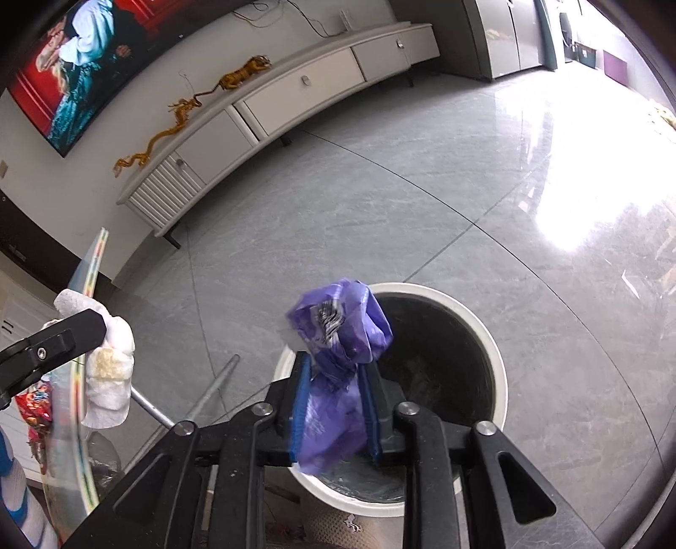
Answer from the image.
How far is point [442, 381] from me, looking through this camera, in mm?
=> About 354 millimetres.
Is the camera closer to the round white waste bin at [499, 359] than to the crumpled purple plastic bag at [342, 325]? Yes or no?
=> No.
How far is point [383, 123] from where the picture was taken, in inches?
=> About 36.7 inches.
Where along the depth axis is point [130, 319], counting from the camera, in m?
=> About 1.038 metres.
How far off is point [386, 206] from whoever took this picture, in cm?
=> About 70.3 centimetres.
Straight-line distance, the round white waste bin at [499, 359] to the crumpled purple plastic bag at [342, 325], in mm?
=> About 186 millimetres.
